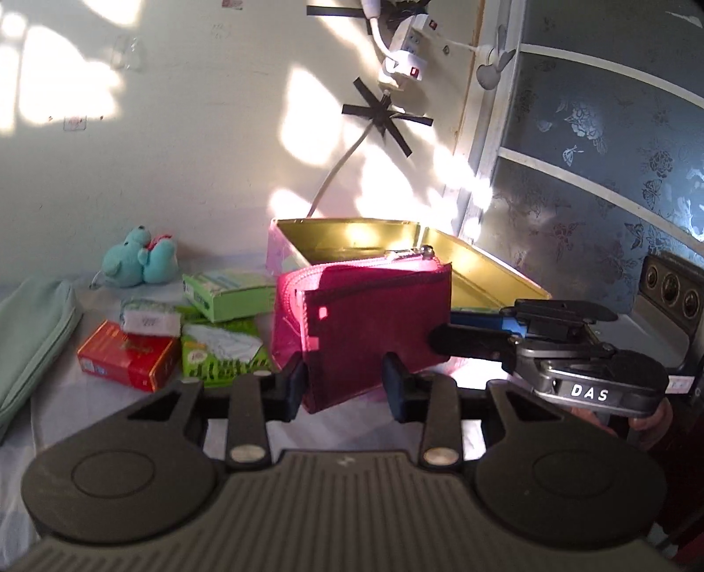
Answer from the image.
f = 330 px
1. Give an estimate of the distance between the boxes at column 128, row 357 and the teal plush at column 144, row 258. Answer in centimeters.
16.2 centimeters
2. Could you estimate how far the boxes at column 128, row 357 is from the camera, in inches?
9.1 inches
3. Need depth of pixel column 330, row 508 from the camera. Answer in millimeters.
44 millimeters
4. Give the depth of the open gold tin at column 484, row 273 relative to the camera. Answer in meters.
0.505 meters
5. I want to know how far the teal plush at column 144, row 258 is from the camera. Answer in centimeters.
35.0 centimeters
